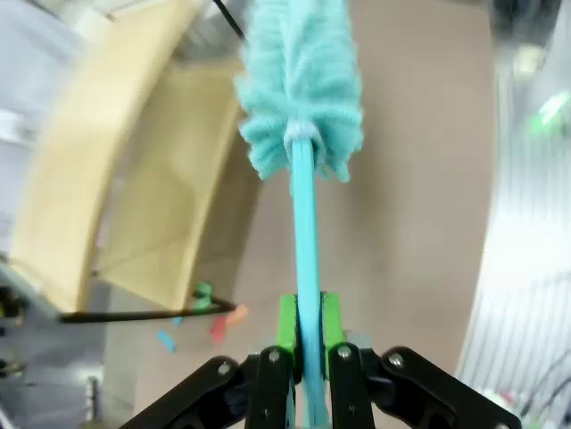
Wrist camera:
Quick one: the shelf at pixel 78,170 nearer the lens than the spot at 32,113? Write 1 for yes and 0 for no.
1
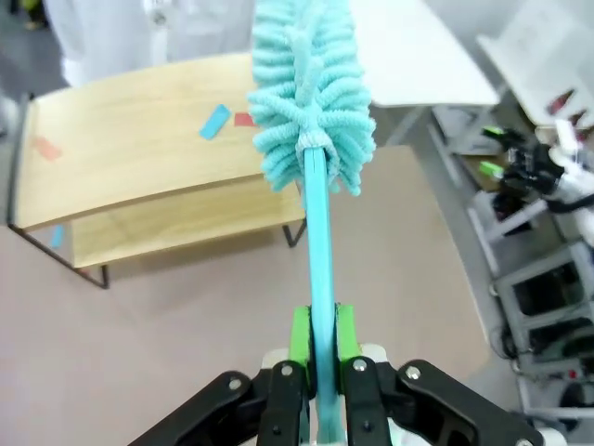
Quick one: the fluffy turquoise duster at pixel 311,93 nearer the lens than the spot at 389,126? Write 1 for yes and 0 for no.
1
